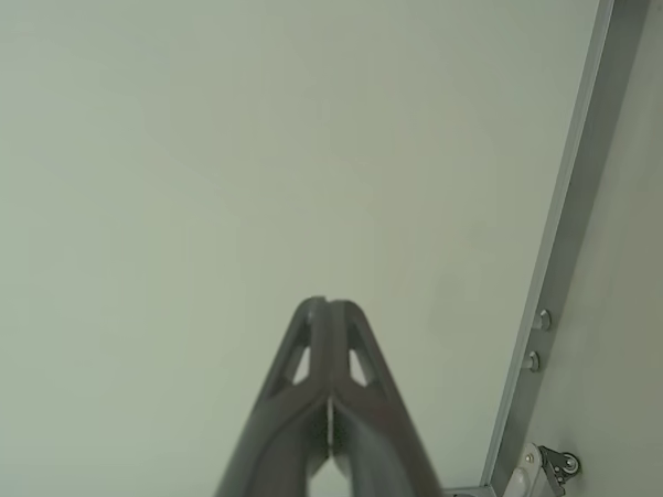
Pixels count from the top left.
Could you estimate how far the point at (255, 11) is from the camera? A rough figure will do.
~62cm
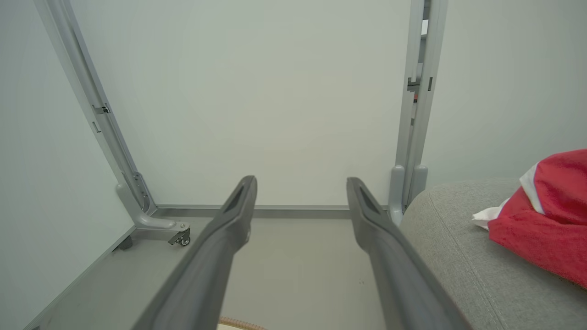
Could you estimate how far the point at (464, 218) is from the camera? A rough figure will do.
~32cm
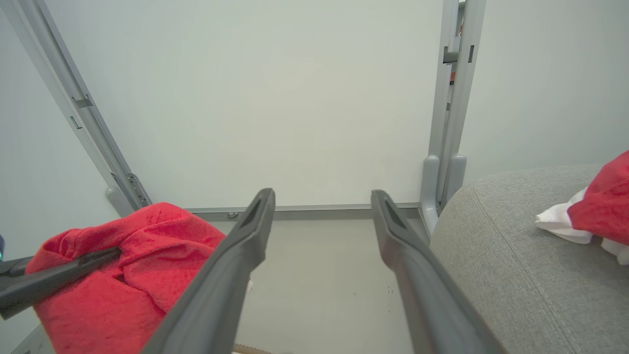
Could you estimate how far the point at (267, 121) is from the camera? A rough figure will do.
~62cm
